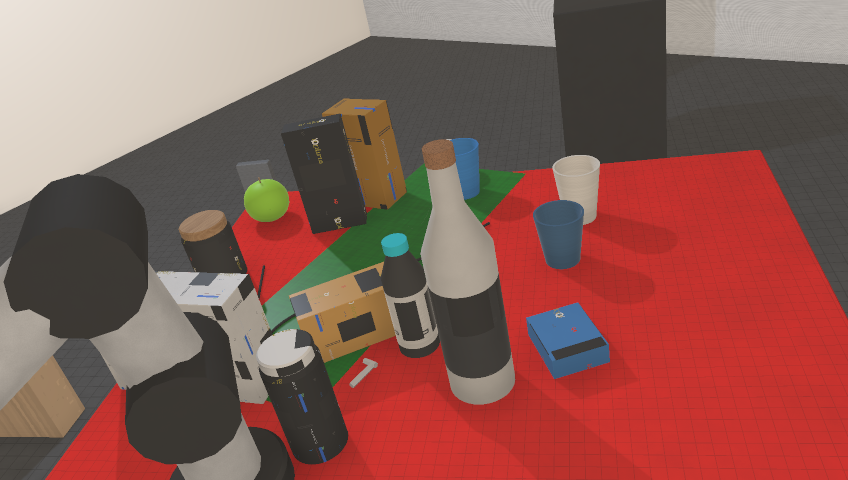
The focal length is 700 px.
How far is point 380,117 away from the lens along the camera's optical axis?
1155 mm

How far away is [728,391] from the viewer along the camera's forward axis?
2.406 ft

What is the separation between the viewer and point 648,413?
0.73 meters

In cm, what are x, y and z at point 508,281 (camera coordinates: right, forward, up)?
(11.7, 96.9, -5.7)

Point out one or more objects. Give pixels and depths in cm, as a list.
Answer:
- cup (560,237): 93.3 cm
- hex key (364,372): 85.6 cm

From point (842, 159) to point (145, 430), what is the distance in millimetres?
2834

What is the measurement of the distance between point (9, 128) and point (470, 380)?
383.5cm

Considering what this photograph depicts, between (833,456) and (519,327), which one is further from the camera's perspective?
(519,327)

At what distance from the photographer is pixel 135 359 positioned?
590 mm

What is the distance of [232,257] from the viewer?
1073mm

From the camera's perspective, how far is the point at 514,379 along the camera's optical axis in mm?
802

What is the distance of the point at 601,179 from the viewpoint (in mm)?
1161

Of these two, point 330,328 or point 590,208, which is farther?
point 590,208

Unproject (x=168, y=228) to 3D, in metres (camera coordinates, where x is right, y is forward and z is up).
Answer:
(-1.199, 3.289, 0.054)

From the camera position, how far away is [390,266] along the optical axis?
31.97 inches

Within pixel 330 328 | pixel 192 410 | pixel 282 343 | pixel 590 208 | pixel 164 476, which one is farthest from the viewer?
pixel 590 208

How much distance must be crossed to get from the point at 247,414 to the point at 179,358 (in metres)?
0.25

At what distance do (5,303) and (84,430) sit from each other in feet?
1.36
